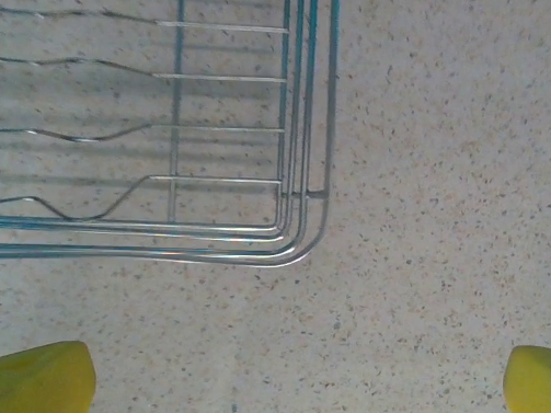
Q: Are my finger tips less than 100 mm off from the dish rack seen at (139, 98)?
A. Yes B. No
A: B
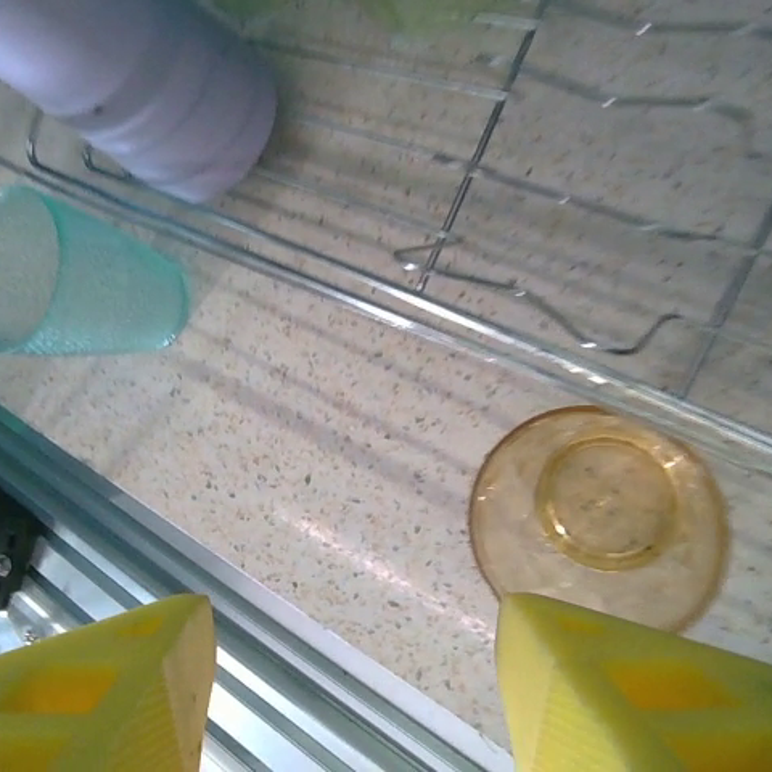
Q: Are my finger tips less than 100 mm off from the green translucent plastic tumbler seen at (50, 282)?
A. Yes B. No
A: B
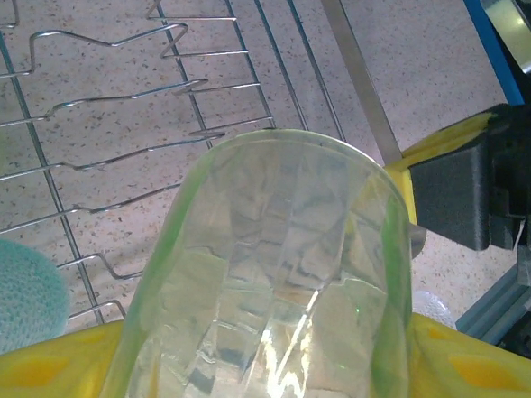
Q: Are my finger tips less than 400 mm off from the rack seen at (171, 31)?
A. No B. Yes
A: B
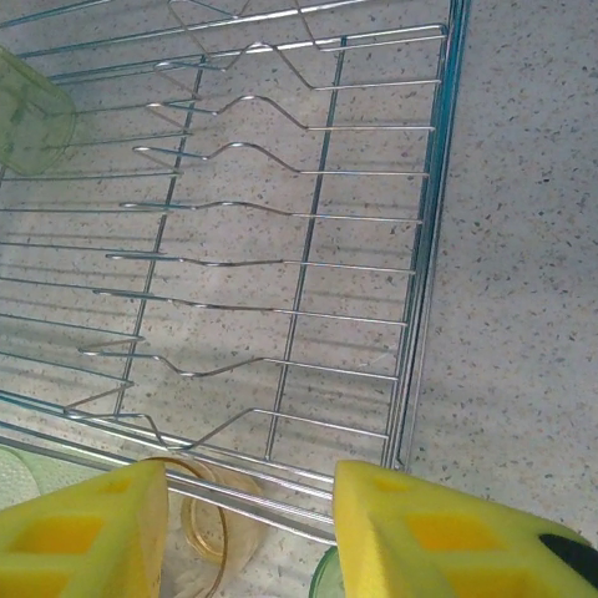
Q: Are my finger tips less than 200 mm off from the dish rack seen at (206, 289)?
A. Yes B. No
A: B
